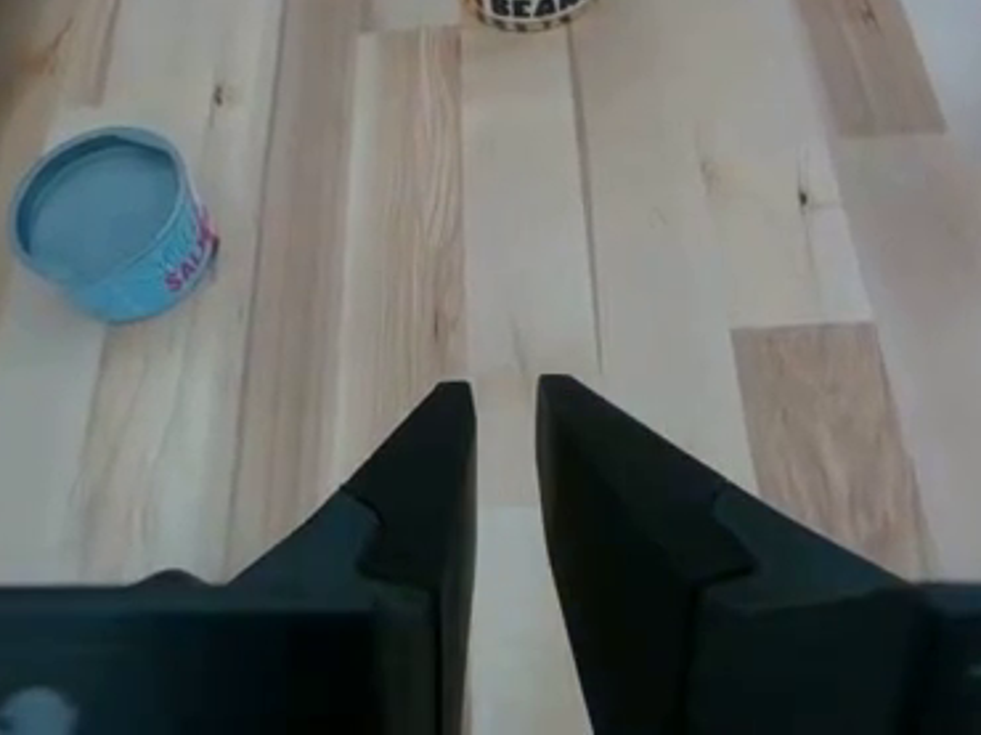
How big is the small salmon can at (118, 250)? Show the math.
Physical size ~ 7.3 cm
Endpoints: (68, 141), (149, 316)
Size in the image = sqrt((149 - 68)**2 + (316 - 141)**2) = 193 px
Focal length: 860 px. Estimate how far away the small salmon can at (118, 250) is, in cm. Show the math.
Depth = focal length * physical size / size in the image = 860 * 7.3 / 193 = 32.5 cm
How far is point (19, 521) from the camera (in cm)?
28.3
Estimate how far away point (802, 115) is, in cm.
32.8
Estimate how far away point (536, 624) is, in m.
0.25
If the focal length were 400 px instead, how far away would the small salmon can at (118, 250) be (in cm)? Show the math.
Depth = focal length * physical size / size in the image = 400 * 7.3 / 193 = 15.1 cm
